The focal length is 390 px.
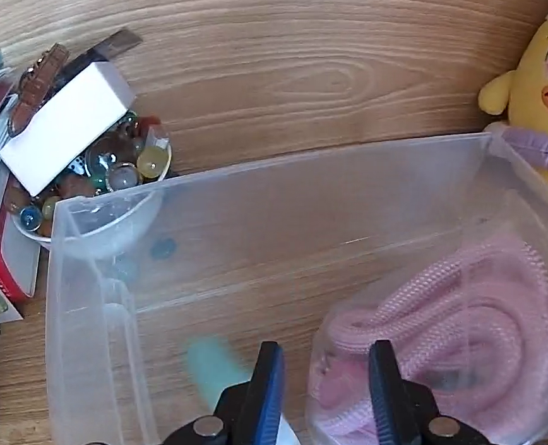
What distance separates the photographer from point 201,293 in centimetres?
22.1

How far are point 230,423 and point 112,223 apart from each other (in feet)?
0.451

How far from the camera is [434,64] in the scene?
296 millimetres

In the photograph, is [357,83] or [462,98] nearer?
[357,83]

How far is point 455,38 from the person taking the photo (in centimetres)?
28.1

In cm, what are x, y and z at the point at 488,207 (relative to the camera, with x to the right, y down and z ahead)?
(14.3, -1.2, 23.2)

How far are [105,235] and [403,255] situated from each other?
7.13 inches

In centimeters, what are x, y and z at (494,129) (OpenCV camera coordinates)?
(18.5, -8.4, 28.8)

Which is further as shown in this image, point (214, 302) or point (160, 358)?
point (214, 302)

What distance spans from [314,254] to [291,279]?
0.024 m

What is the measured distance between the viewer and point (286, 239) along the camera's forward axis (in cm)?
22.8

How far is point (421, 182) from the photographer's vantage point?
0.743 ft

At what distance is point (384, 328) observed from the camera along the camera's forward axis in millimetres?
137

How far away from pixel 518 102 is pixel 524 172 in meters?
0.120

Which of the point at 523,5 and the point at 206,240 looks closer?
the point at 206,240

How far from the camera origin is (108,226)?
0.608ft

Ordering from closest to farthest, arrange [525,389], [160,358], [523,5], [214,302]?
[525,389], [160,358], [214,302], [523,5]

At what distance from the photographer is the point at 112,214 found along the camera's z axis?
0.590 feet

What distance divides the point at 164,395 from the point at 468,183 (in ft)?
0.756

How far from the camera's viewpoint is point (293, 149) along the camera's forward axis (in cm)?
31.8

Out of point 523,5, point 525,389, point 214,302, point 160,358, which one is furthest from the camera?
point 523,5

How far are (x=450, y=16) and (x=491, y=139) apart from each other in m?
0.128

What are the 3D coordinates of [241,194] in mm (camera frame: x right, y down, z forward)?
(-16, -14, 193)
